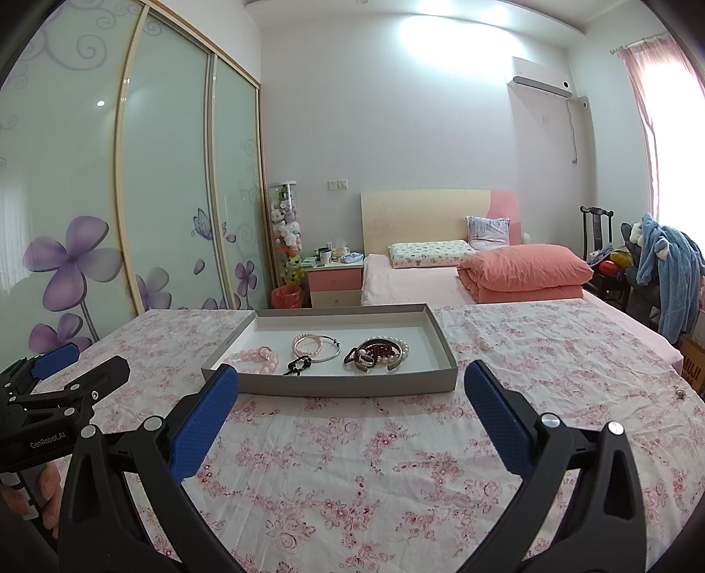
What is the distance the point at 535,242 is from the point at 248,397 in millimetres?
2831

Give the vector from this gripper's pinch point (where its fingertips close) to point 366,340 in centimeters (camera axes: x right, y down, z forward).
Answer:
(2.0, 4.4, 26.4)

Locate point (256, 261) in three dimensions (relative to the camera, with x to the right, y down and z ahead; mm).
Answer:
(-809, -210, 2192)

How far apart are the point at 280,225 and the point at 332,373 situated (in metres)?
2.060

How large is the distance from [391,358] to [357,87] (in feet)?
8.235

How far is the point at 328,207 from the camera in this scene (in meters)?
2.352

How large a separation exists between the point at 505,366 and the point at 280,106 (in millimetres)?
2669

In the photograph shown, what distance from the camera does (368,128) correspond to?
211.5 centimetres

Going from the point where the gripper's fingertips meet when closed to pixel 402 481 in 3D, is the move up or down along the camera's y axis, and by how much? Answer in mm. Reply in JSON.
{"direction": "down", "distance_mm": 130}

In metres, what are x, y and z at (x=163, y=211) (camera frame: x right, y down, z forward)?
(-0.961, -0.380, 1.102)

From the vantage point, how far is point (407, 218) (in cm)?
225.8

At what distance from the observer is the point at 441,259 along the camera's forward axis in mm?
1887

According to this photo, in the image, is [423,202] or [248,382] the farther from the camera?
[423,202]

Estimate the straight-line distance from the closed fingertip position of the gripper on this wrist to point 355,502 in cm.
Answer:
14.4

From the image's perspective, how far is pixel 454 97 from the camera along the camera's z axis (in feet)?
6.368

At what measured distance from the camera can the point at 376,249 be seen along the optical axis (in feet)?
7.692

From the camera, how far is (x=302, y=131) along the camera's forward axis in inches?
85.03

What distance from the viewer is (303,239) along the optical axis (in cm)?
245.5

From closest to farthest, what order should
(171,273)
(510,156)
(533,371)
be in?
(533,371)
(171,273)
(510,156)

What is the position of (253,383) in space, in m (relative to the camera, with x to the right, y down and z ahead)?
(-0.122, 0.120, 0.304)

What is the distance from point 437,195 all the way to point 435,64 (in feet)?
4.448

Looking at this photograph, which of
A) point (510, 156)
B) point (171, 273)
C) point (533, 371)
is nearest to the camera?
point (533, 371)

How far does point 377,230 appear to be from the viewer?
2.306 metres

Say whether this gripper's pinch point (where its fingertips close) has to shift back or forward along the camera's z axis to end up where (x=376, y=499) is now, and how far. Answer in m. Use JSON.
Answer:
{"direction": "forward", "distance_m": 0.041}

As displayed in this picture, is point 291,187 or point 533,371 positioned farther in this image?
point 291,187

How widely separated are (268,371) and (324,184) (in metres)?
2.203
